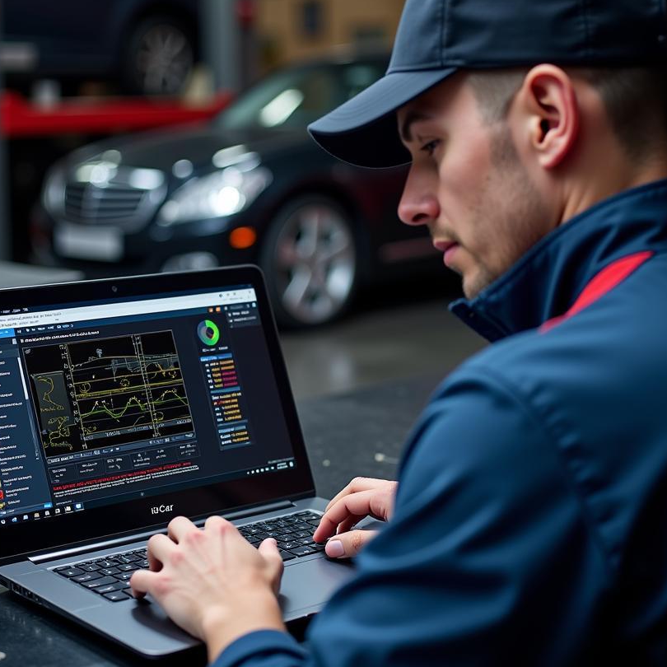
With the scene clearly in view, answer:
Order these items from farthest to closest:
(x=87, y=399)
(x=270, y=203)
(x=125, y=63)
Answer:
(x=125, y=63), (x=270, y=203), (x=87, y=399)

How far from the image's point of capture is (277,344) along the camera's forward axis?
5.29ft

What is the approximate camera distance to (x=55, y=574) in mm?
1317

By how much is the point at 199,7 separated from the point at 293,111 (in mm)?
3358

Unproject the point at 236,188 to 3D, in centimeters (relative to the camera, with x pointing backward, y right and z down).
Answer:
(-606, -48, -71)

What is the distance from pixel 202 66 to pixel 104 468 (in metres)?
8.79

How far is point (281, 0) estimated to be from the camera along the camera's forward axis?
68.9 feet

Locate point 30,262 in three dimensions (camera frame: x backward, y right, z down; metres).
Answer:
(-8.47, -2.10, -0.49)

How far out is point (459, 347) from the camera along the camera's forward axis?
621cm

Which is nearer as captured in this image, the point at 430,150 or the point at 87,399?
the point at 430,150

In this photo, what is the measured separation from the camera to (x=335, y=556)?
137 centimetres

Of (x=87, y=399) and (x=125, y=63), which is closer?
(x=87, y=399)

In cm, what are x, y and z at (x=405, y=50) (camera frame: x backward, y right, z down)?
(-105, 6, -24)

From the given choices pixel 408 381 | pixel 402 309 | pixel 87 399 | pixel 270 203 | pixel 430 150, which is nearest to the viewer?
pixel 430 150

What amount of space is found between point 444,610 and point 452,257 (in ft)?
1.25

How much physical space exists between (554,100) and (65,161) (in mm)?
7898

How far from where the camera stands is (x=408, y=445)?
3.00 ft

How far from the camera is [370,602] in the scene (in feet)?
2.77

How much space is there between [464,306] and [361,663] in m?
0.39

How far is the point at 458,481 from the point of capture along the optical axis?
83cm

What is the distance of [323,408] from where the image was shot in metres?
2.22

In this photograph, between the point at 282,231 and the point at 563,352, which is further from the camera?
the point at 282,231

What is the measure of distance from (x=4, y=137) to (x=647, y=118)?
7575 millimetres
